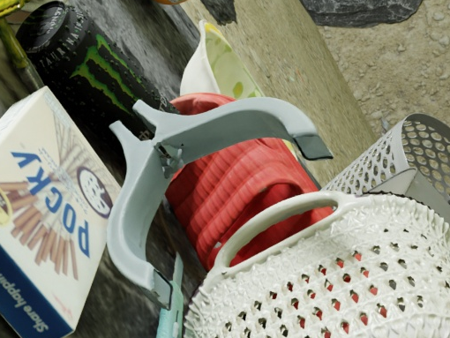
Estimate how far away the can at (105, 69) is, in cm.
54.2
